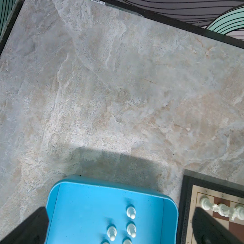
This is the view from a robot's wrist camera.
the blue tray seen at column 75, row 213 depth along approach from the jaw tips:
10.5 centimetres
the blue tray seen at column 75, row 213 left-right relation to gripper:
Left
